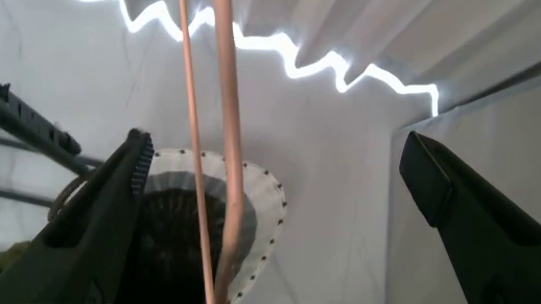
Query: How far does the spot at pixel (330, 90) lie from the point of view of this shot? Write numbers in words.
Result: One hundred twenty-three centimetres
Query: How far is the spot at pixel (64, 115) from where the picture was taken? Write numbers in words.
Result: One hundred centimetres
Query: what depth is the spot at pixel (473, 66) at
Write numbers in words.
Result: One hundred ten centimetres
Query: Taking 300 centimetres as the threshold, is the spot at pixel (41, 8) beyond it from the camera? (yes/no)
Result: No
Query: What's the distance between the spot at pixel (330, 90) and the spot at pixel (64, 115)? Write numbers in words.
Result: Eighty-nine centimetres
Query: Tell me how far into the scene the spot at pixel (134, 77) sits, measured from the camera. Write numbers in words.
Result: One hundred seven centimetres
